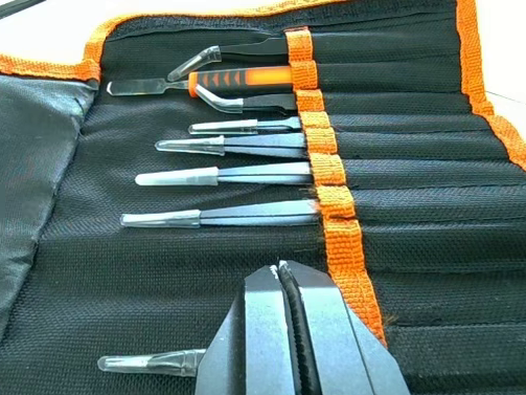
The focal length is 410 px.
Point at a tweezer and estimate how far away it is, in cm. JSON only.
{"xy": [284, 214], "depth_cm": 11.8}
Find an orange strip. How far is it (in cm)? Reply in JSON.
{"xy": [522, 154], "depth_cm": 13.4}
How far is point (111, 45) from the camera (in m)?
0.179
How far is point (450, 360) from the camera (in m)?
0.090
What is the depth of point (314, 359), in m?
0.064
